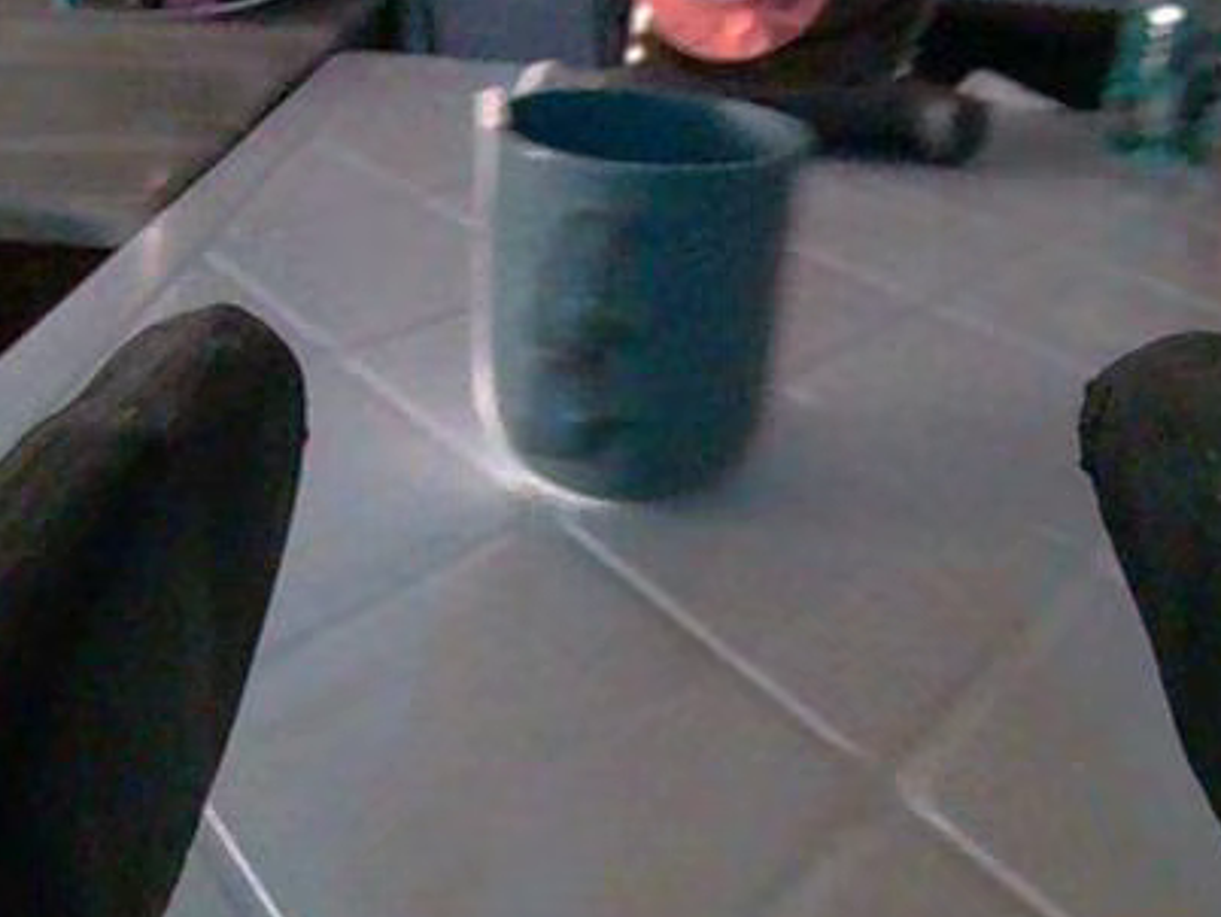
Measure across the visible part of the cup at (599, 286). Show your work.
Real size ≈ 7.2 cm
Edge pixels: (488, 266), (775, 318)
Size in pixels = √((775 − 488)² + (318 − 266)²) = 292 px
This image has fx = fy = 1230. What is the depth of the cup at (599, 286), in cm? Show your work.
Distance = focal length × real size ÷ size in pixels = 1230 × 7.2 ÷ 292 = 30.3 cm
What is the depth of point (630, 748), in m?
0.265
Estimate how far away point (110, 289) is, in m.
0.440
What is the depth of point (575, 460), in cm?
31.9
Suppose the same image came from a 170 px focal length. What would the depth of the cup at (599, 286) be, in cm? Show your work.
Distance = focal length × real size ÷ size in pixels = 170 × 7.2 ÷ 292 = 4.2 cm
